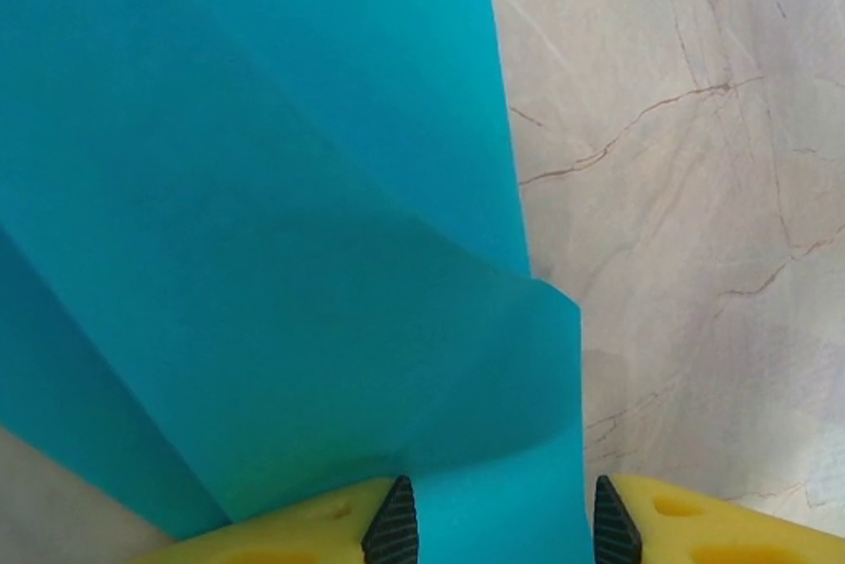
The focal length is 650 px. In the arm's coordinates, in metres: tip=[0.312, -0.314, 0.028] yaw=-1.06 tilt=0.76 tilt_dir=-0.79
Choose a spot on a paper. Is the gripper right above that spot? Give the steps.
Paper: pixel (277, 197)
Spot straight below the gripper: (461, 481)
Offset right in the image ~ -0.024 m
Offset up in the image ~ 0.047 m
Image right, in the arm's axes = (cos(yaw), sin(yaw)) = (cos(-1.06), sin(-1.06)) = (0.489, -0.872)
Image up, in the arm's axes = (-sin(yaw), cos(yaw)) = (0.872, 0.489)
Move = offset right * image right + offset up * image up = -0.024 * (0.489, -0.872) + 0.047 * (0.872, 0.489) = (0.029, 0.044) m
New position = tip + move = (0.312, -0.314) + (0.029, 0.044) = (0.341, -0.270) m
Distance to move = sqrt(0.029**2 + 0.044**2) = 0.053 m
Lined up (within 0.02 m)? 0.053 >= 0.02, so no
